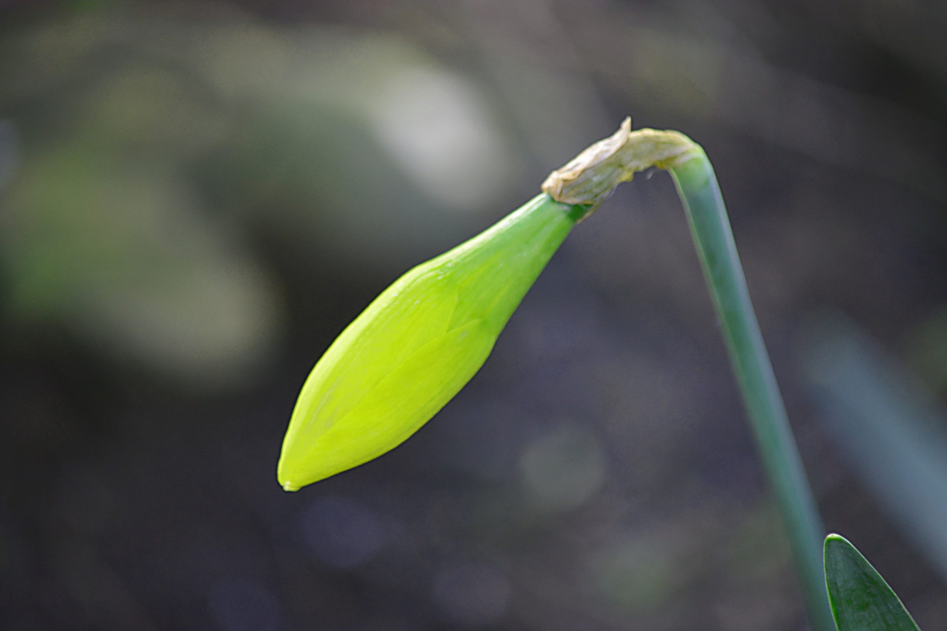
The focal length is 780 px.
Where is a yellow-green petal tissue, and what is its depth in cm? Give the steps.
Position in the image: (417, 343)
Opposite edges: (280, 479), (567, 204)
Apparent span = √((567 - 280)² + (479 - 204)²) = 397 px
Actual span ≈ 4.8 cm
Depth = focal length · actual span / apparent span = 780 · 4.8 / 397 = 9.4 cm
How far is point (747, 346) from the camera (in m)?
0.098
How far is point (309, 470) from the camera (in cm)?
9.1
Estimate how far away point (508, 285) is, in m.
0.096
